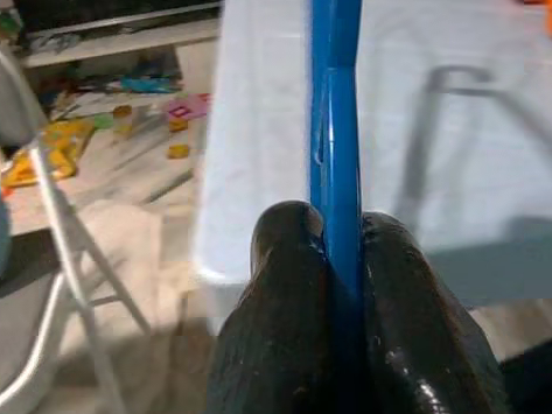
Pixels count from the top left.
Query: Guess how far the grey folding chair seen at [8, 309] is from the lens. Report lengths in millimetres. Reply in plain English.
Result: Seen from the camera, the grey folding chair seen at [8, 309] lies at a depth of 671 millimetres.
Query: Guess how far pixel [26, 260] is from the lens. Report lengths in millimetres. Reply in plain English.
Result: Seen from the camera, pixel [26, 260] lies at a depth of 762 millimetres.
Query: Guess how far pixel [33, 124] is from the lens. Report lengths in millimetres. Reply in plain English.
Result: Seen from the camera, pixel [33, 124] lies at a depth of 701 millimetres.
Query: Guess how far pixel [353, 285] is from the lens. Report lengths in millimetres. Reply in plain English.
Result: Seen from the camera, pixel [353, 285] lies at a depth of 73 millimetres.
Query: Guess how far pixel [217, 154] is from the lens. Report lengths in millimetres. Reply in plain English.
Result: Seen from the camera, pixel [217, 154] lies at a depth of 291 millimetres.
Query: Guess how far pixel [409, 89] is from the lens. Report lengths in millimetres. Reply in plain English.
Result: Seen from the camera, pixel [409, 89] lies at a depth of 329 millimetres.
